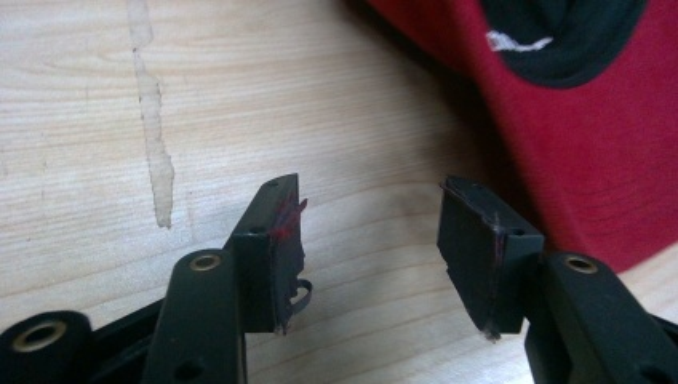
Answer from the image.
greater camera distance (the point at x=189, y=288, the red cap near x=590, y=136): The red cap near x=590, y=136
